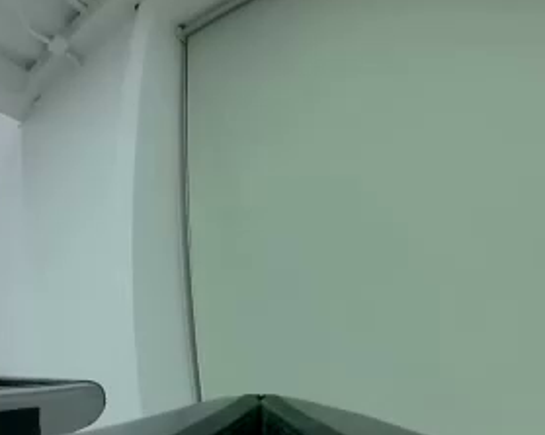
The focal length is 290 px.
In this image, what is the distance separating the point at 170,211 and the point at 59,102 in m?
1.031

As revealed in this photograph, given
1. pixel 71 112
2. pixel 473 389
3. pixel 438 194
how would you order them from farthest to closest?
pixel 71 112, pixel 438 194, pixel 473 389

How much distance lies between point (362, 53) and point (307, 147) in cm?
33.7

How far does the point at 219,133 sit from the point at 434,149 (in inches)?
24.89

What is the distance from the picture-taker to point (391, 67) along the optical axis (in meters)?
0.754

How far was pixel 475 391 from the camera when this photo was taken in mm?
467

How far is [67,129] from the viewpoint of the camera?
1114 mm

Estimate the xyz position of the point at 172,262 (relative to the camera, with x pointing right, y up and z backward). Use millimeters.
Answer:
(-283, -124, -804)

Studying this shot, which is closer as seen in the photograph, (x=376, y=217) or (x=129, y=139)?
(x=376, y=217)

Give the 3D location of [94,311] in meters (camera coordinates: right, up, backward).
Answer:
(-0.498, -0.252, -0.719)

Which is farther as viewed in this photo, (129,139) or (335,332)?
(129,139)

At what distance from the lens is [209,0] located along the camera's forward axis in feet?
3.765

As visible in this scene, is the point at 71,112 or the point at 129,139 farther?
the point at 71,112

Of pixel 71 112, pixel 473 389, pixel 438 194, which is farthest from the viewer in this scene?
pixel 71 112

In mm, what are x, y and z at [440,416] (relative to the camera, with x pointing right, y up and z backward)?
(353, -401, -478)

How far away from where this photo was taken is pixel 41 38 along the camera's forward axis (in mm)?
1220

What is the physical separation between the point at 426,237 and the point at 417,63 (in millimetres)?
481

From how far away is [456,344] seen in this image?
513mm

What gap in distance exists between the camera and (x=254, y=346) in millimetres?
694

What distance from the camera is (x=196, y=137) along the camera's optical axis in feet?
3.232

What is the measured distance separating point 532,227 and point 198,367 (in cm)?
88.7

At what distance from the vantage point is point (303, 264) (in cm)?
70.6

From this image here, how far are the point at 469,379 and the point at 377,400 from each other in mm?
199
